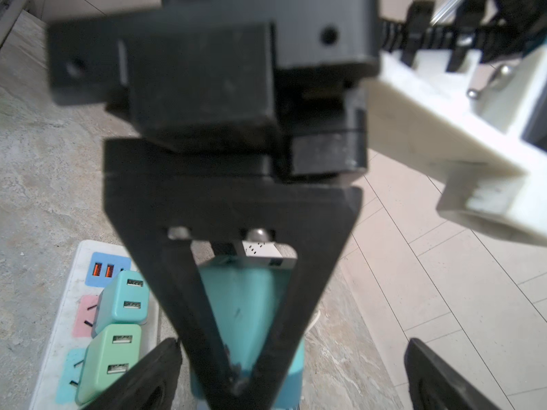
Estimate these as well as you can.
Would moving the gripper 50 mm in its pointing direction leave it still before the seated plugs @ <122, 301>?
yep
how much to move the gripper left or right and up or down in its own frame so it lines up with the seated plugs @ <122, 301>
It's 128 mm left and 49 mm down in the gripper's frame.
